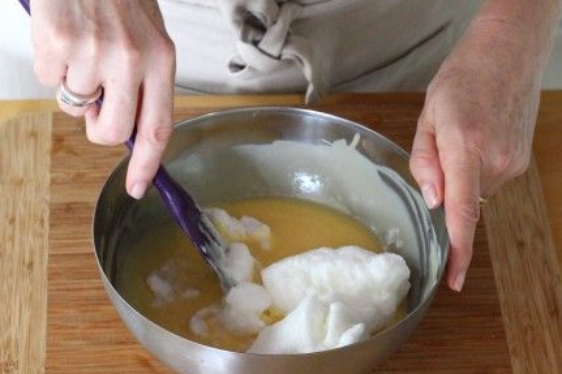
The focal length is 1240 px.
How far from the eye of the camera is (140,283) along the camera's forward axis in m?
1.05

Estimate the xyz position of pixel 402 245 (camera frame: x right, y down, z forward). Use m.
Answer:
(0.11, 0.05, 1.10)

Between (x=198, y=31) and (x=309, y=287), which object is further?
(x=198, y=31)

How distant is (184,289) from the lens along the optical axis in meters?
1.04

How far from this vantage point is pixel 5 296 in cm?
104

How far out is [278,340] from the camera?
95 centimetres

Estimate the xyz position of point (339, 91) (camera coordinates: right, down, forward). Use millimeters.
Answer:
(62, -101, 1313)

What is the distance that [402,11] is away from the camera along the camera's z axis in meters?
1.28

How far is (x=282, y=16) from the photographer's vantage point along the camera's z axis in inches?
46.5

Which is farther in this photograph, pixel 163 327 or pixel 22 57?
pixel 22 57

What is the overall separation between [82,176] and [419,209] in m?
0.32

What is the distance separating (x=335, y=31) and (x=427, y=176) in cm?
31

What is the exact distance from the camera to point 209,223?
1.06m

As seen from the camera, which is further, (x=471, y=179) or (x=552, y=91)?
(x=552, y=91)

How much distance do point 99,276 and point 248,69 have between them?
0.28 metres

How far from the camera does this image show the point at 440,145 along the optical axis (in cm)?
99

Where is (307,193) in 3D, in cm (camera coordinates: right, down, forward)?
(2, 1, 115)

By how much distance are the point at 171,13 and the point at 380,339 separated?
45cm

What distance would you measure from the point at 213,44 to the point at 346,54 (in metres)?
0.14

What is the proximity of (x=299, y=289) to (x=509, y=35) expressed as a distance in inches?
11.0

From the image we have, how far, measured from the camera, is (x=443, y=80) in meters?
1.03
